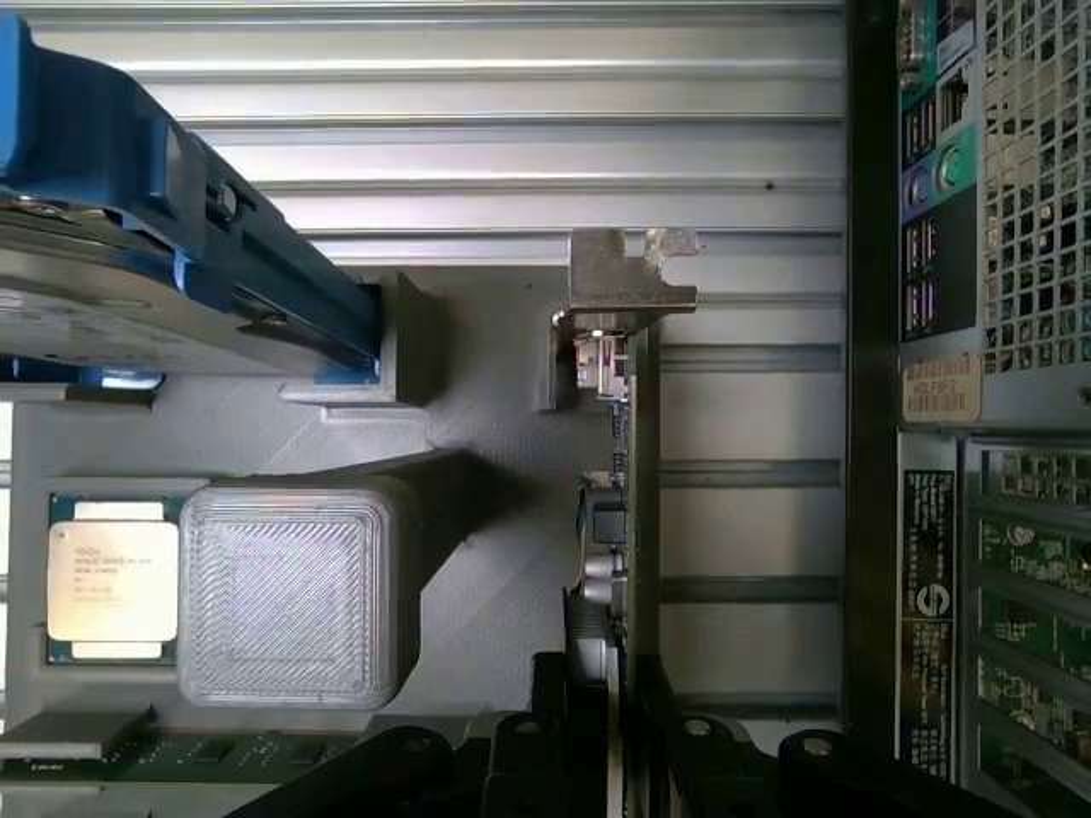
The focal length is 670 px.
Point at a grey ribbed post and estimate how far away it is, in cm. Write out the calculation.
Position in the image: (294, 588)
Edge pixels: (301, 708), (305, 480)
Span in pixels = sqrt((305 - 301)^2 + (708 - 480)^2) = 228 px
Actual span ≈ 2.8 cm
Depth = focal length * actual span / span in pixels = 670 * 2.8 / 228 = 8.2 cm
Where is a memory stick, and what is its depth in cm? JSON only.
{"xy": [173, 748], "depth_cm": 21.0}
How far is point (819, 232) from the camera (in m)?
0.230
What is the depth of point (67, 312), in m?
0.123
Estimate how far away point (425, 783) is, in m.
0.091
